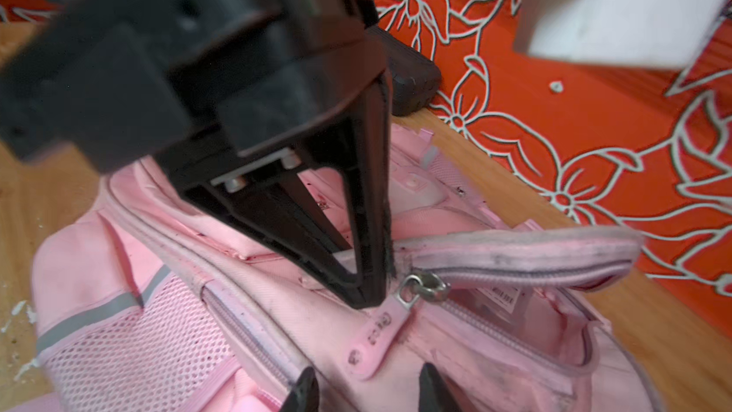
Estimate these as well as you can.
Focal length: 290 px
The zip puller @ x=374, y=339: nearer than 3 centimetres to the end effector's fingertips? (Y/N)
Y.
